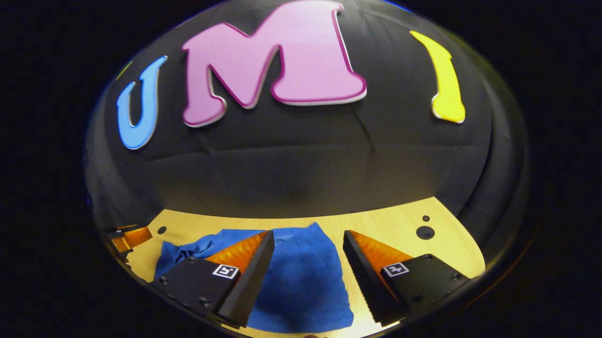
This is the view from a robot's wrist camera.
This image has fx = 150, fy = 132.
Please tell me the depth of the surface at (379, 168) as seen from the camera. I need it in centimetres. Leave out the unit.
30
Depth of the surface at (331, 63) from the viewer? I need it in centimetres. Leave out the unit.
18
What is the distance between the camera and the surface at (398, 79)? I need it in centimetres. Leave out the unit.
19
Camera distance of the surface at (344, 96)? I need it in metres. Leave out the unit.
0.21
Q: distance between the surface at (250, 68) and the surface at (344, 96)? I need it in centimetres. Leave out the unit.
17
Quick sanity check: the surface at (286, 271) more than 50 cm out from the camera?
No.
